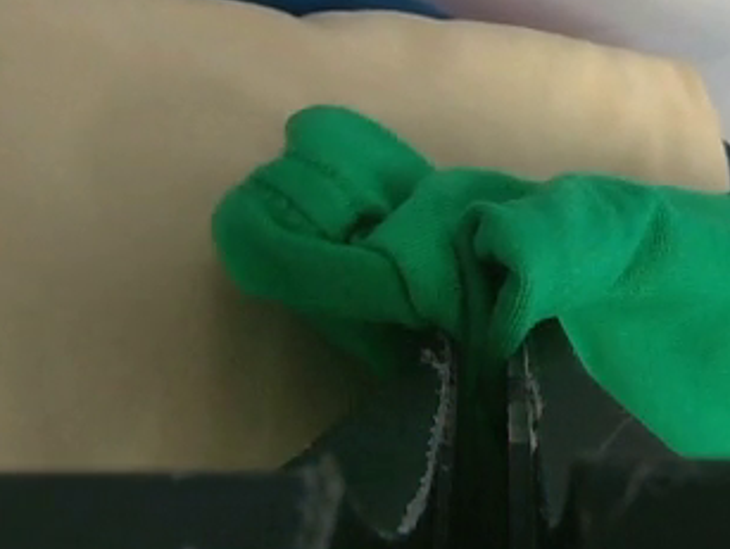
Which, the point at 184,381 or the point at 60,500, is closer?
the point at 60,500

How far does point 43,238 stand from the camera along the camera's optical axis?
6.14 inches

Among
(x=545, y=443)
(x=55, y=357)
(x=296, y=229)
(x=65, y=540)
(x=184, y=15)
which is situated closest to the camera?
(x=65, y=540)

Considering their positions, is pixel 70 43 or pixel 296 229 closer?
pixel 296 229

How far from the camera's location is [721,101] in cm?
33.5

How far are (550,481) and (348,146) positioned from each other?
3.05 inches

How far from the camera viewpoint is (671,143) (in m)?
0.27

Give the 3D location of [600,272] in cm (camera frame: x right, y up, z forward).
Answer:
(3.5, 0.0, 13.4)

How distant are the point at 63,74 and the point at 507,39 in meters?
0.11

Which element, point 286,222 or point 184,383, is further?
point 184,383

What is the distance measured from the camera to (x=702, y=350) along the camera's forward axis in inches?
6.24

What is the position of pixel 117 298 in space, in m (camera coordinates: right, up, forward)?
(-0.038, -0.003, 0.156)

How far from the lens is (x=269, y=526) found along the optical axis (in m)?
0.03

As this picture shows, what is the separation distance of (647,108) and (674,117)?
0.01 meters

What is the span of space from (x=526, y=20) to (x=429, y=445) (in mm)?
249

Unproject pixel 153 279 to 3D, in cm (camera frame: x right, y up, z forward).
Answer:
(-3.3, 0.0, 15.8)

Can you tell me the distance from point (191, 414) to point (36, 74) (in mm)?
62

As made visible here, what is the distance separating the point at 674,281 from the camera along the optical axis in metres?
0.15

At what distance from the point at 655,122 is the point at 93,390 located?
0.582 feet

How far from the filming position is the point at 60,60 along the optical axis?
16.5 centimetres

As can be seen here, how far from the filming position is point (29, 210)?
0.16 metres

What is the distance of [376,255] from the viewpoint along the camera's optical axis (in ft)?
0.40

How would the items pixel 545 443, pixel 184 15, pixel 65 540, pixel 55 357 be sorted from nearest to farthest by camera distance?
pixel 65 540, pixel 545 443, pixel 55 357, pixel 184 15
